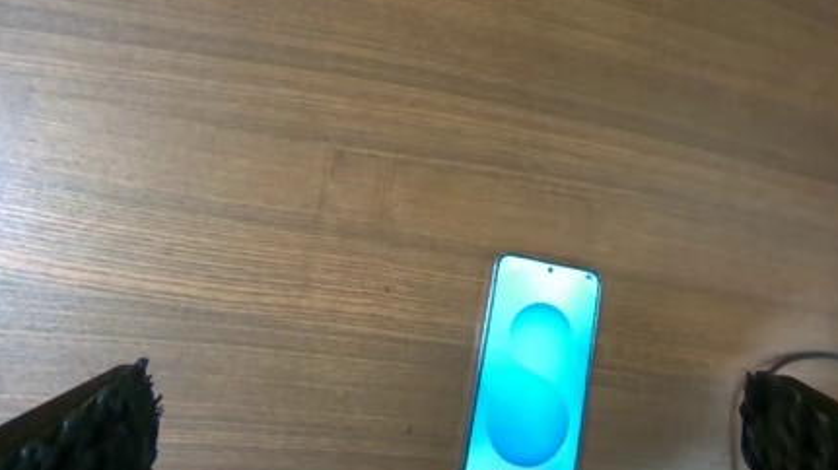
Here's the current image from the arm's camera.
Q: Which direction and how far sideways to align the fingertips with the phone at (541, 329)? Give it in m. Just the number. Count left as positive.
A: -0.048
Q: Given the gripper's current pointing direction, how far ahead of the fingertips is the phone? Give it in m. Just the number.
A: 0.233
